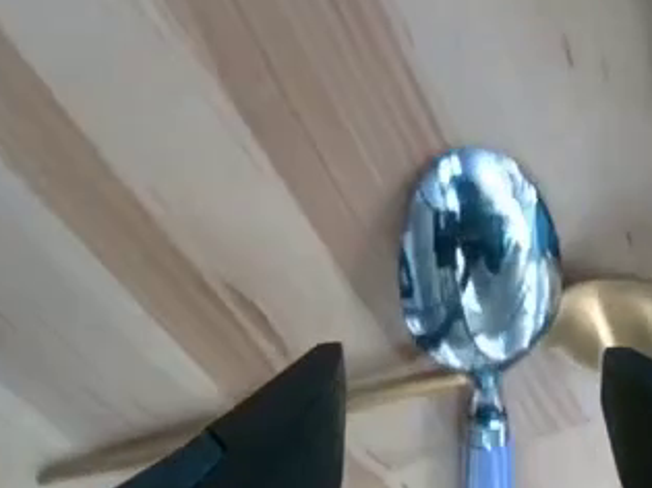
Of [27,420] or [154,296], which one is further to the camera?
[27,420]

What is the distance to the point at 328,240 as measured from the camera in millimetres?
144

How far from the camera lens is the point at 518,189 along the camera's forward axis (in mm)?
132

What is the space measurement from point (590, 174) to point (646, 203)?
1.6cm

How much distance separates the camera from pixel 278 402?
8.2 cm

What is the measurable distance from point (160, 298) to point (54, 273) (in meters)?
0.022

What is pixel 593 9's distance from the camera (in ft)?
0.368

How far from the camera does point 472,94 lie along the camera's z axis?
123mm

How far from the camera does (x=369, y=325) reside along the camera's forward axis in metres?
0.159

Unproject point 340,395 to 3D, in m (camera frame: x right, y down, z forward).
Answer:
(0.002, 0.021, 0.092)

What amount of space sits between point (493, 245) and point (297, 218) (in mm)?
41

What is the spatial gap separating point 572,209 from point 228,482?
0.101 meters

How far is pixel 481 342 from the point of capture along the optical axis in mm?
148

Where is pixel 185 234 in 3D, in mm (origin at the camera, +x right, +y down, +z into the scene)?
(-28, -2, 144)

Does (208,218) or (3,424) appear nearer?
(208,218)

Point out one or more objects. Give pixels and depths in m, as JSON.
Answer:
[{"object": "lavender-handled spoon", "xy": [477, 288], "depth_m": 0.141}, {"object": "gold spoon", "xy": [642, 323], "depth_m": 0.147}]

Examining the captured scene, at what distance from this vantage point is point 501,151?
130 mm

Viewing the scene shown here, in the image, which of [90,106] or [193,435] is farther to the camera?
[193,435]
